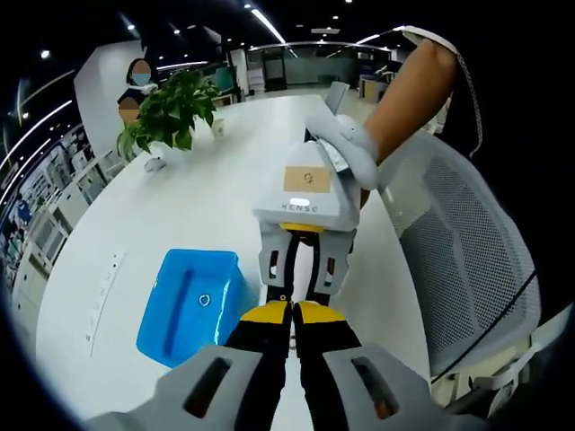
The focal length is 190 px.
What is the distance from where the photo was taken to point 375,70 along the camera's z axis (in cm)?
392.0

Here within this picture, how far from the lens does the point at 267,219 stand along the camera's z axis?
0.369 feet

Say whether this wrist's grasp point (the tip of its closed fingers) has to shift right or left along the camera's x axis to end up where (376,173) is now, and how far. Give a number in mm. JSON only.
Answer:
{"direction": "right", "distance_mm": 47}

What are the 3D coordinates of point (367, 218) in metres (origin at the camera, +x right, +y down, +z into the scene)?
(0.139, 0.005, 0.330)

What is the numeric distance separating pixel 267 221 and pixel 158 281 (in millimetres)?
213

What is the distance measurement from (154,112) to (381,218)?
0.666 m

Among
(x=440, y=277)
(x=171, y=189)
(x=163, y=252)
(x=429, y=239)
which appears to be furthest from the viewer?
(x=171, y=189)

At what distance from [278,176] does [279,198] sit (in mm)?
13

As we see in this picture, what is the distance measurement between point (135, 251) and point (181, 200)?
0.179 meters

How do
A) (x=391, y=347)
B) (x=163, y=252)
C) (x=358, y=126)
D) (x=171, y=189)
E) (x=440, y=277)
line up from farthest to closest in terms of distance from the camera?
(x=171, y=189) > (x=163, y=252) > (x=440, y=277) > (x=391, y=347) > (x=358, y=126)

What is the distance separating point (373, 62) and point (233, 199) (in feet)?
20.246

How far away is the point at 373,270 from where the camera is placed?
254mm

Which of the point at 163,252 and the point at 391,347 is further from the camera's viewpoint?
the point at 163,252

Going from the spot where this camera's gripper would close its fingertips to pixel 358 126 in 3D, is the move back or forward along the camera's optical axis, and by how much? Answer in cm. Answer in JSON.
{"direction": "back", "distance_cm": 2.1}

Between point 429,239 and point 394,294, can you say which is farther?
point 429,239

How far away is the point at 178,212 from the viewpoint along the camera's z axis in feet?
1.293

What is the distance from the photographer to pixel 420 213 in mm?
316

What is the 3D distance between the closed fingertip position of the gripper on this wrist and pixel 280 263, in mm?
56

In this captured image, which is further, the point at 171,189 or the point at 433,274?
the point at 171,189

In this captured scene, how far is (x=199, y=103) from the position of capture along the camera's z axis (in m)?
0.470

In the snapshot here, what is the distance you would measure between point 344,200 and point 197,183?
0.482m

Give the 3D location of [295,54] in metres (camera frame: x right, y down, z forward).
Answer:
(0.117, -5.191, 4.439)

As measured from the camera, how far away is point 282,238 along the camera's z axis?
6.61 inches

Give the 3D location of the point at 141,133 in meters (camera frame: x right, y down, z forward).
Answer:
(-0.483, -0.266, 0.424)

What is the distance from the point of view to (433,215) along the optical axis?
0.900ft

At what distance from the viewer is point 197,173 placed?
52.0cm

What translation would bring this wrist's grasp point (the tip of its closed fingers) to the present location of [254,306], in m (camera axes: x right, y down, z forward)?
(-0.053, 0.063, 0.116)
